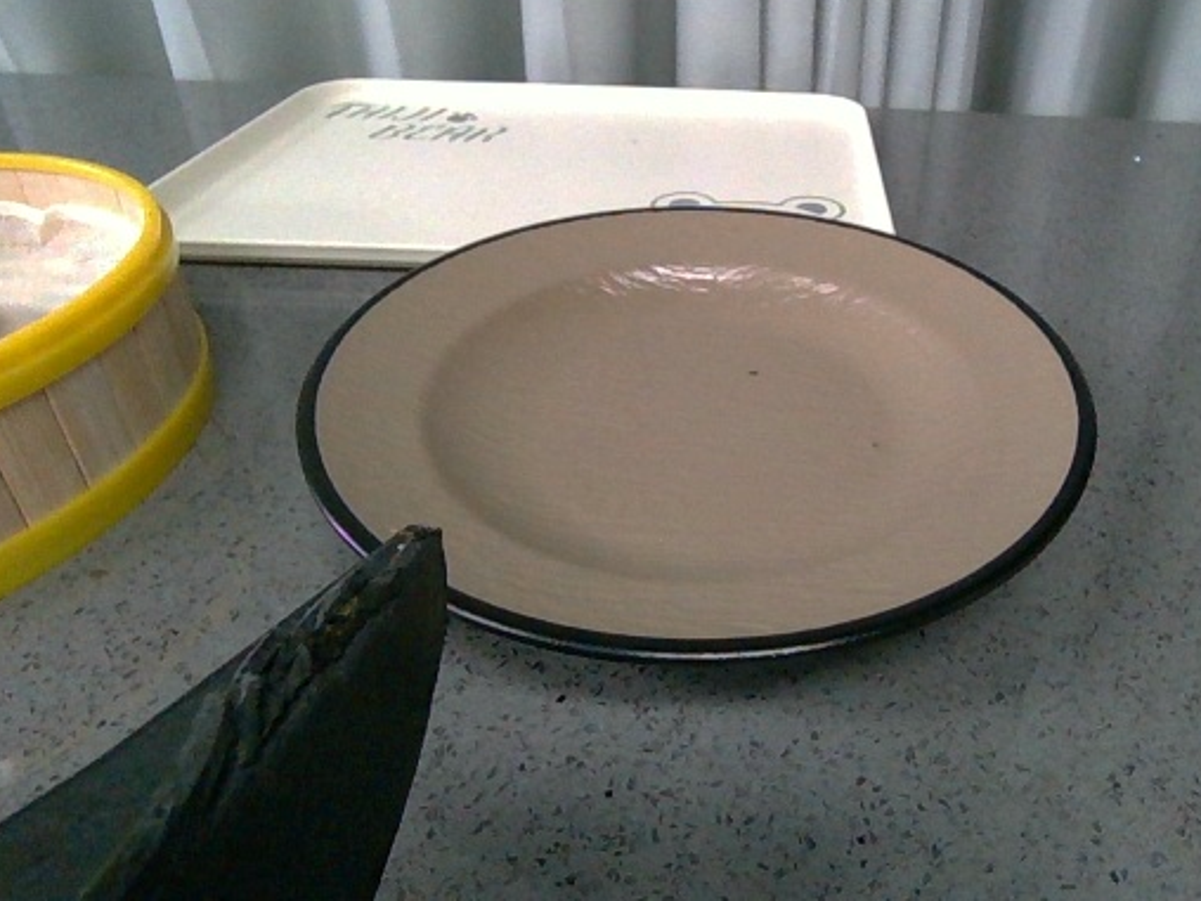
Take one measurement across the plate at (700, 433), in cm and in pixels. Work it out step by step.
True span ≈ 20.6 cm
Opposite edges: (299, 433), (1093, 433)
Apparent span = 1093 - 299 = 794 px
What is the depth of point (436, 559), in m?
0.096
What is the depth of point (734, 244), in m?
0.360
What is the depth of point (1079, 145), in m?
0.620
